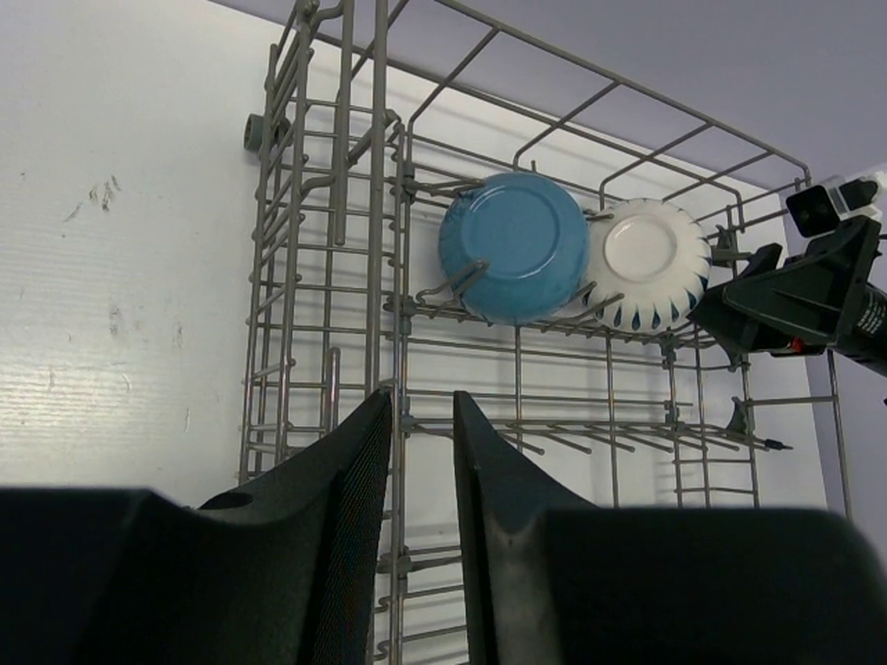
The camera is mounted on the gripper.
Measured left/right from the fingertips, the teal-blue bowl at (513, 247) sits 53 millimeters right.
To be level with the teal-blue bowl at (513, 247), the gripper must still advance 206 millimeters.
